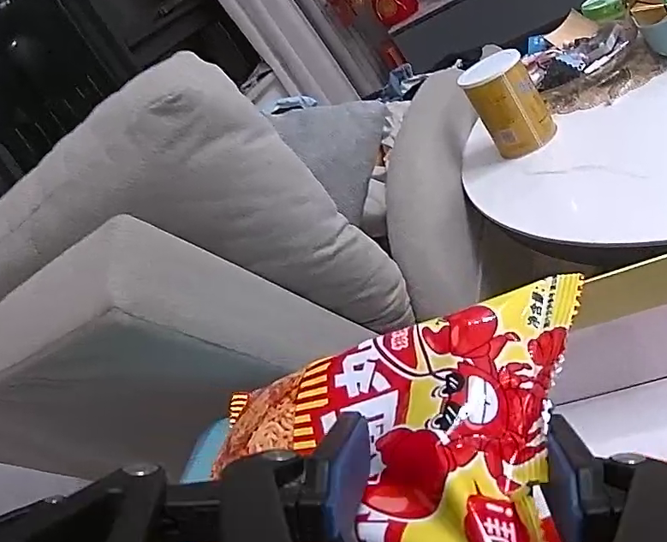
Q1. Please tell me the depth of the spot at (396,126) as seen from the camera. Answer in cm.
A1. 79.9

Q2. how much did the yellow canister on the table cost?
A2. i can't tell its price from a photo.

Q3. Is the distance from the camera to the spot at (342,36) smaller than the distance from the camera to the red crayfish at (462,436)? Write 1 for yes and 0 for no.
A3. 0

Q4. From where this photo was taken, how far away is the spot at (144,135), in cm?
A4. 45.0

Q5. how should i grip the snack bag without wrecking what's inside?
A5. squeeze it lightly, or pinch it by the sealed edge, so the bag doesn't burst and the snacks don't get crushed.

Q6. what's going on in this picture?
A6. a gripper is at a red and yellow snack bag with a cartoon crayfish on it, in a living room with a grey sofa and a white round table holding a canister and some clutter.

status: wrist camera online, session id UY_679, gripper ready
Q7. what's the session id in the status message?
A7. the session id is UY_679.

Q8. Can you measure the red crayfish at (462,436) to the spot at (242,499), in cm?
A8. 6.4

